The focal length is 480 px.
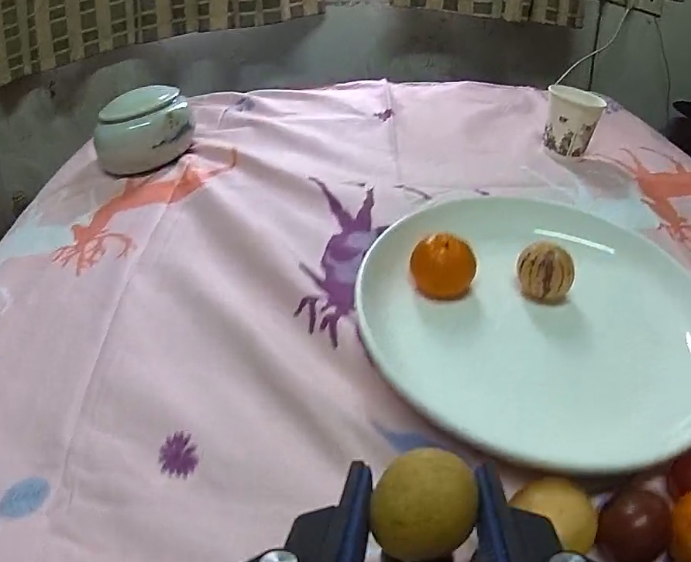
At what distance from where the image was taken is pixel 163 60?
108.4 centimetres

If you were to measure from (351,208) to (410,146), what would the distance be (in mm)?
164

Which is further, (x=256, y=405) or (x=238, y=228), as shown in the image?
(x=238, y=228)

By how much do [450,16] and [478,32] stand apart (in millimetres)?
84

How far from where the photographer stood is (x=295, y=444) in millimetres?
245

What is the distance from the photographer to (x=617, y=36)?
3.424 feet

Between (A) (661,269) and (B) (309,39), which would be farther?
(B) (309,39)

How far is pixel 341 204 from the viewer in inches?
17.07

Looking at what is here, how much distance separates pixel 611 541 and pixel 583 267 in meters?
0.233

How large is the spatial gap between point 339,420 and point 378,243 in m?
0.128

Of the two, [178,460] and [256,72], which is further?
[256,72]

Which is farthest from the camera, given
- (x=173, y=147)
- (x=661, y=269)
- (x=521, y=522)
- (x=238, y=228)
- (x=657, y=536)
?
(x=173, y=147)

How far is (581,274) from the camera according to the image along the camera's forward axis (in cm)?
33.8

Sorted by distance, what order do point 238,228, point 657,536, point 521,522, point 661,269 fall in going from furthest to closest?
point 238,228
point 661,269
point 657,536
point 521,522

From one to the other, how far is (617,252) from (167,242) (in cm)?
38.4

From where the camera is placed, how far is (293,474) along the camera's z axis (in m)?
0.231

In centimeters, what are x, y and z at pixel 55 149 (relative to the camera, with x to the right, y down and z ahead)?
(-84.3, -40.2, 115.5)

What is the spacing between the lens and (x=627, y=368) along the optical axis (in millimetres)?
264

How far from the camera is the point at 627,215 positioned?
0.412 metres

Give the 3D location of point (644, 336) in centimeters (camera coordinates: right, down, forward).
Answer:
(20.8, 3.3, 28.4)

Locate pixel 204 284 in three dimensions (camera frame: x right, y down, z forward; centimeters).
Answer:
(-10.9, 0.1, 35.7)

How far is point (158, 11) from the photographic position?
904mm

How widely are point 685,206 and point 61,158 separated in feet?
4.714
